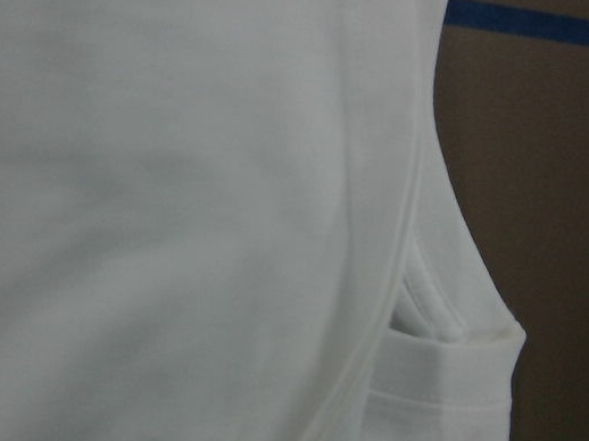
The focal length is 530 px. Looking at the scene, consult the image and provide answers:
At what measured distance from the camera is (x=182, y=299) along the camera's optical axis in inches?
5.81

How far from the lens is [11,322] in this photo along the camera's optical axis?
137 mm

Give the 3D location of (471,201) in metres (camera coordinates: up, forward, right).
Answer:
(0.006, 0.175, 0.059)

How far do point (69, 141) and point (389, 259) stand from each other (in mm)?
98

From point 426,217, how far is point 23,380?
123 millimetres

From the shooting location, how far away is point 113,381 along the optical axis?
0.469 ft

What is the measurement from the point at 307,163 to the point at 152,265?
0.175ft

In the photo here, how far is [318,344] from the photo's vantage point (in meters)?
0.157

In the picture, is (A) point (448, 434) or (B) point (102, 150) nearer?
(B) point (102, 150)

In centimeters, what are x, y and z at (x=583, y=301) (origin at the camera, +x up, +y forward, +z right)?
(-2.9, 18.4, 10.2)

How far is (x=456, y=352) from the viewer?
0.166m

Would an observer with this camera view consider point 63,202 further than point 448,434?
No

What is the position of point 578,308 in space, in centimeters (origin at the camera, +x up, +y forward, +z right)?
(-3.1, 18.4, 10.0)

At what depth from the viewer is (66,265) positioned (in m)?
0.141

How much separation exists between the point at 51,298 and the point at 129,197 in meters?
0.033

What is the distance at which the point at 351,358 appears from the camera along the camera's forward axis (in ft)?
0.521

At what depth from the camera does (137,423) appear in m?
0.146

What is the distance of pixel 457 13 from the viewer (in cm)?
17.5

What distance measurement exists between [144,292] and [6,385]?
0.040m

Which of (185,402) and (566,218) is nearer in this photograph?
(185,402)

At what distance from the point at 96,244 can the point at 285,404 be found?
7.0 cm
